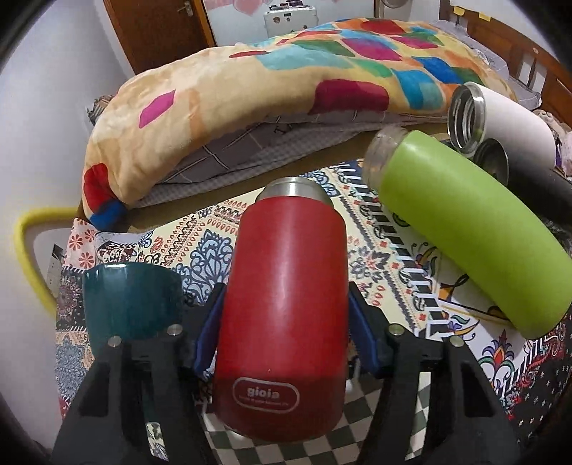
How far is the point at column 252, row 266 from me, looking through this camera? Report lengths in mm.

90 millimetres

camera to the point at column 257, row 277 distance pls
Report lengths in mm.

87 millimetres

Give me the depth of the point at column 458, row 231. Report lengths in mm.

94 millimetres

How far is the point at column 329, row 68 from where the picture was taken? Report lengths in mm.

311 millimetres

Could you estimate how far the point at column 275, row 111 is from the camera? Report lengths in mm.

312 millimetres

